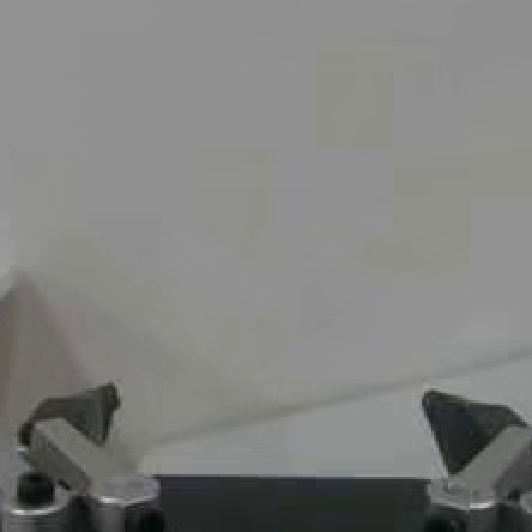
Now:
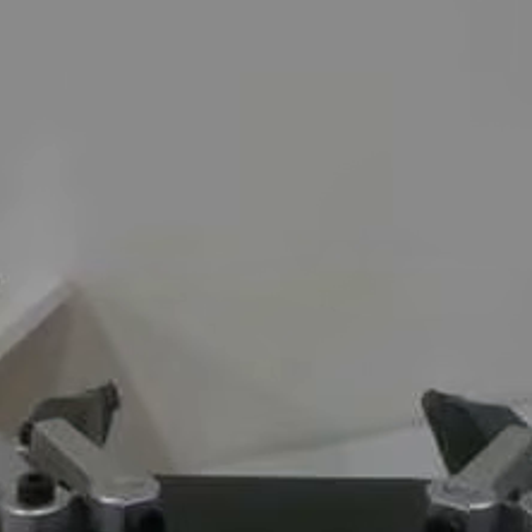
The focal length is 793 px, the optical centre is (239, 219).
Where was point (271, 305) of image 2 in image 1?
[214, 287]
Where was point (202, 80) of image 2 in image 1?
[137, 69]
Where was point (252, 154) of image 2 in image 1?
[189, 141]
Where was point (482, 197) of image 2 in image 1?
[411, 175]
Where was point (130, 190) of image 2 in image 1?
[72, 179]
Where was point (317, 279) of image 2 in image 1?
[256, 259]
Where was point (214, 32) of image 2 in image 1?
[147, 22]
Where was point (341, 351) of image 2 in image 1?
[282, 328]
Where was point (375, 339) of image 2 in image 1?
[314, 315]
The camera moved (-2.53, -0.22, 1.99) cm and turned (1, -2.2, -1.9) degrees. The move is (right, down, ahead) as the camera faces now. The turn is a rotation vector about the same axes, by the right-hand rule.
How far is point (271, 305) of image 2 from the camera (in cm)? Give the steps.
Same point in image 1: (214, 287)
Lens distortion: small
With the camera's turn undone = (214, 287) rotated by (-1, 2.2, 1.9) degrees = (242, 301)
Disparity in x = 242 - 271 = -29 px
Pixels from centre = 242 - 239 = 3 px
Depth = (focal length · move right - pixels from centre · move ahead) / disparity = (793 · (-2.53) - 3 · 1.99) / (-29) = (-2006.29 - 5.97) / (-29) = -2012.26 / (-29) = 69.4 cm
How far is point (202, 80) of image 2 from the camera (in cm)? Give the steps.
Same point in image 1: (137, 69)
Lens distortion: small
With the camera's turn undone = (137, 69) rotated by (-1, 2.2, 1.9) degrees = (173, 81)
Disparity in x = 173 - 202 = -29 px
Pixels from centre = 173 - 239 = -66 px
Depth = (focal length · move right - pixels from centre · move ahead) / disparity = (793 · (-2.53) - (-66) · 1.99) / (-29) = (-2006.29 - (-131.34)) / (-29) = -1874.95 / (-29) = 64.7 cm
